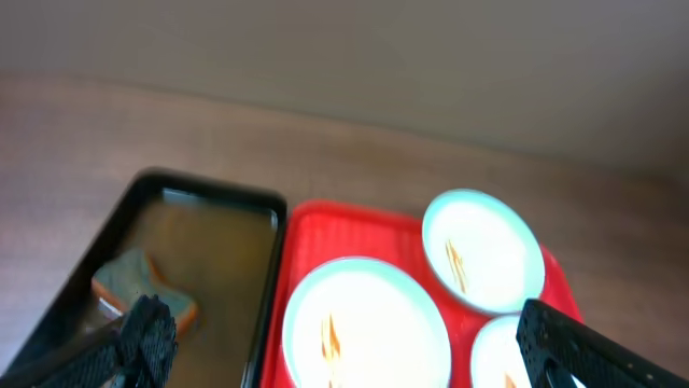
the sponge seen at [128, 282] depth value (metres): 0.335
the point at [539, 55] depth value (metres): 0.576
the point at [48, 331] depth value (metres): 0.300
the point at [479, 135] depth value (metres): 0.701
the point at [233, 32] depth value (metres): 0.511
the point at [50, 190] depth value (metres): 0.414
